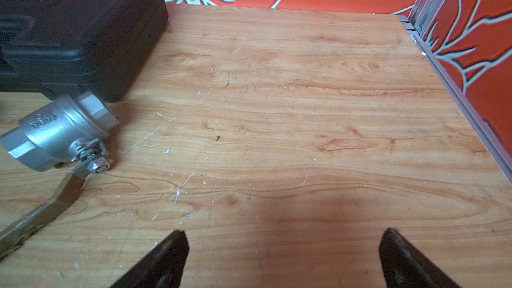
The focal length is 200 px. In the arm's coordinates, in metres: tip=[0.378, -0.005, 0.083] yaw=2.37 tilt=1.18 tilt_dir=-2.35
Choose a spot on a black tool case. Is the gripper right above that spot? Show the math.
Black tool case: at (83, 22)
Where the gripper would land: (281, 266)
Offset right in the picture ≈ -0.203 m
Offset up in the picture ≈ 0.177 m
Picture right, in the arm's axes = (cos(yaw), sin(yaw)) = (cos(2.37), sin(2.37)) = (-0.717, 0.697)
Picture up, in the arm's axes = (-sin(yaw), cos(yaw)) = (-0.697, -0.717)
Move = offset right × picture right + offset up × picture up = -0.203 × (-0.717, 0.697) + 0.177 × (-0.697, -0.717) = (0.022, -0.268) m
Target = tip + move = (0.378, -0.005) + (0.022, -0.268) = (0.400, -0.273) m
Distance to move = √(0.022² + (-0.268)²) = 0.269 m
Lined up (within 0.02 m)? 0.269 ≥ 0.02, so no
